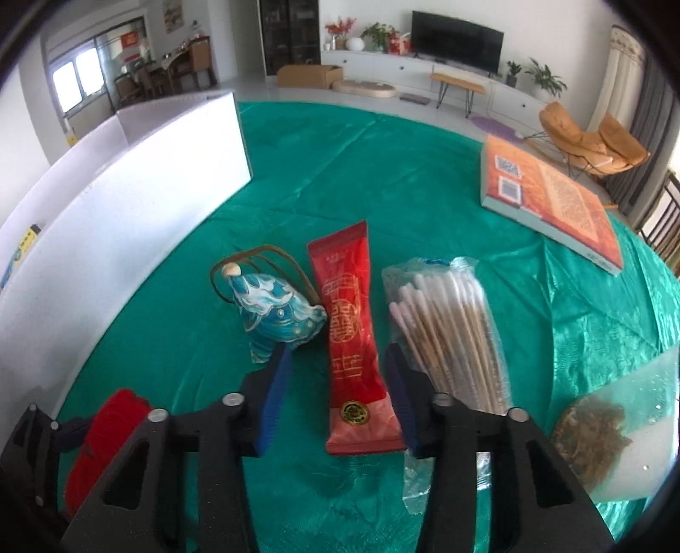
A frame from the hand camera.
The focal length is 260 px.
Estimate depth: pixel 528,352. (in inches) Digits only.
5.3

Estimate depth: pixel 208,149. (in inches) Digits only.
6.4

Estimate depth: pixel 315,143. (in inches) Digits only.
11.0

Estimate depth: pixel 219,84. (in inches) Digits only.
106.7

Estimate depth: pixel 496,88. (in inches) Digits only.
59.7

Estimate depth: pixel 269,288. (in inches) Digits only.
4.6

